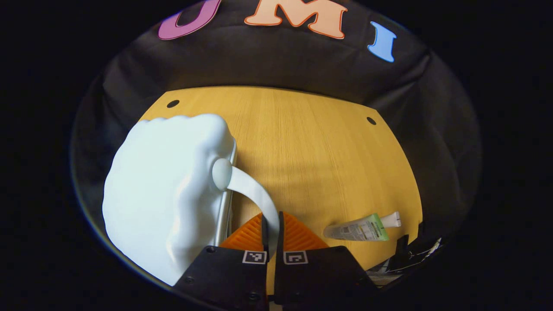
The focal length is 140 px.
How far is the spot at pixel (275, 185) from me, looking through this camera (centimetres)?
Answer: 26.2 centimeters
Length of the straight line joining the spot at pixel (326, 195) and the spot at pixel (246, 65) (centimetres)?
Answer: 54.9 centimeters
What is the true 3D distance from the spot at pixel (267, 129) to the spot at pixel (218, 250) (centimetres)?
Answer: 31.9 centimeters
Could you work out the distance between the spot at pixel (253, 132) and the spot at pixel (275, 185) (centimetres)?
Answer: 16.0 centimeters
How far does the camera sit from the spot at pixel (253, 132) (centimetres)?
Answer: 33.4 centimeters
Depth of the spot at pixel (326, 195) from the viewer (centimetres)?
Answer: 26.3 centimeters
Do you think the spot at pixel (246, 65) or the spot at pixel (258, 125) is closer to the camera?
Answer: the spot at pixel (258, 125)
